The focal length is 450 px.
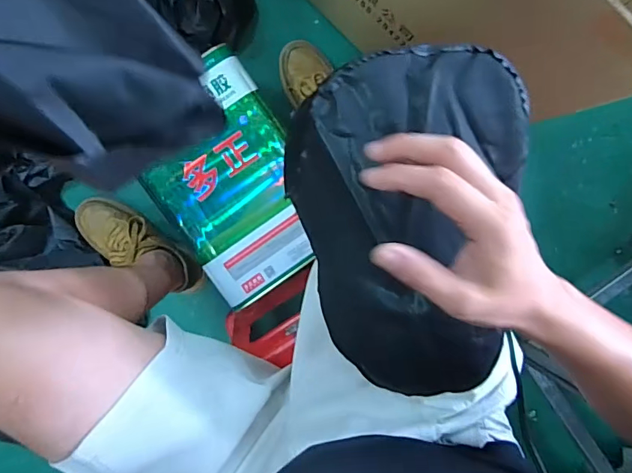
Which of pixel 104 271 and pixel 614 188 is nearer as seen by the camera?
pixel 104 271

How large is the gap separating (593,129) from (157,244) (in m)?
0.906

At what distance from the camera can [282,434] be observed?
1.623ft

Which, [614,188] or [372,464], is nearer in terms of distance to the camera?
[372,464]

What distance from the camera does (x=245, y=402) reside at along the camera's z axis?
0.510m

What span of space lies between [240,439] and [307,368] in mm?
105

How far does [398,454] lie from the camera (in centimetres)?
39.8

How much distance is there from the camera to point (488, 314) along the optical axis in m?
0.285

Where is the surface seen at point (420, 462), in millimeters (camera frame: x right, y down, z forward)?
(89, 192, 385)

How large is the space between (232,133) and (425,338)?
1.408ft

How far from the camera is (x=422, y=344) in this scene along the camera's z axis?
43.9cm

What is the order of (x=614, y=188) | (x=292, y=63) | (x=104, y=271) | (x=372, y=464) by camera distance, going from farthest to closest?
(x=614, y=188), (x=292, y=63), (x=104, y=271), (x=372, y=464)

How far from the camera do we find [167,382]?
47.1cm

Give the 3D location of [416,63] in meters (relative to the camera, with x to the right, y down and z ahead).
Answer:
(0.081, -0.141, 0.370)

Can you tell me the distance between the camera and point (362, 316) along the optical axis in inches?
17.89

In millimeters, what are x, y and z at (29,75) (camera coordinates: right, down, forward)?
(-140, -78, 221)

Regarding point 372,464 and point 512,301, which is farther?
point 372,464

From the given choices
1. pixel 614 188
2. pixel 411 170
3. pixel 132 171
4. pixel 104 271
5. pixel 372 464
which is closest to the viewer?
pixel 411 170

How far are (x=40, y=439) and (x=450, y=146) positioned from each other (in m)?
0.434

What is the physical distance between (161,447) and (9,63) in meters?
0.380

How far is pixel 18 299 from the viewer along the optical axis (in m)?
0.419

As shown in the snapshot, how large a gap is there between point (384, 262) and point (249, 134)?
465 millimetres

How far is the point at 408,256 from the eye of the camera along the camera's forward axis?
0.928ft
